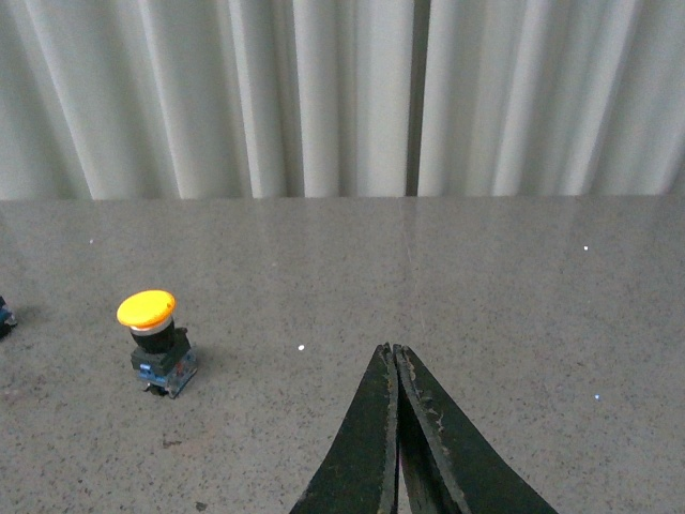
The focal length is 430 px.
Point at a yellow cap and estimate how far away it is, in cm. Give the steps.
Pixel: (143, 310)
Edge pixels: (119, 309), (173, 309)
Size in the image = 173 − 119 = 54 px
Actual size ≈ 3.8 cm
Depth = focal length × actual size / size in the image = 430 × 3.8 / 54 = 30.3 cm
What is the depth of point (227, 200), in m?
0.669
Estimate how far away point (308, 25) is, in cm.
56.8
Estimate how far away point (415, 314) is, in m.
0.419
